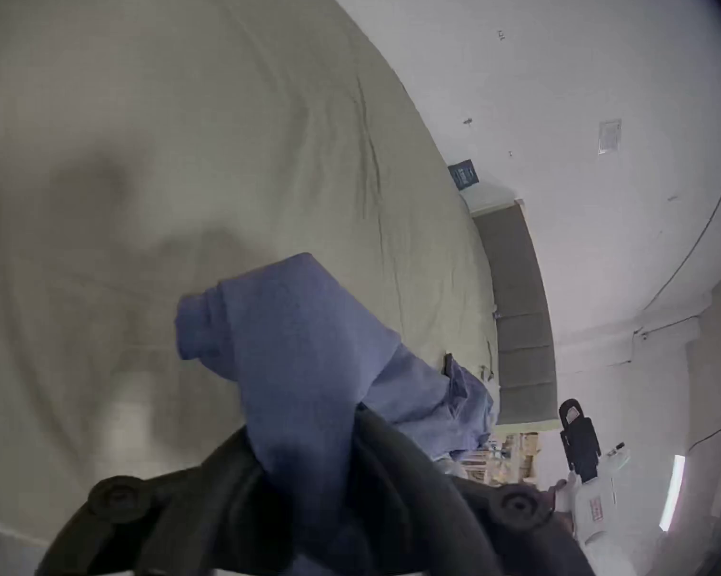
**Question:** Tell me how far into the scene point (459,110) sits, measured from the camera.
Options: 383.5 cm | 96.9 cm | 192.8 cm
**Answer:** 96.9 cm

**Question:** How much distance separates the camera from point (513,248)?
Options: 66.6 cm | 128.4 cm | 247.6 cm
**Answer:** 128.4 cm

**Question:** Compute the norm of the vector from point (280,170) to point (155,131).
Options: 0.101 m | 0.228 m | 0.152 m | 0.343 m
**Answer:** 0.101 m

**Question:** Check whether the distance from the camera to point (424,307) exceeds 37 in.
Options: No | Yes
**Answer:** No

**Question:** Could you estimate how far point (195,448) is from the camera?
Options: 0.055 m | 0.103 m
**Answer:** 0.103 m

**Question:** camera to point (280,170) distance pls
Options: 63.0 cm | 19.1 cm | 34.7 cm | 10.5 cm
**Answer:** 19.1 cm

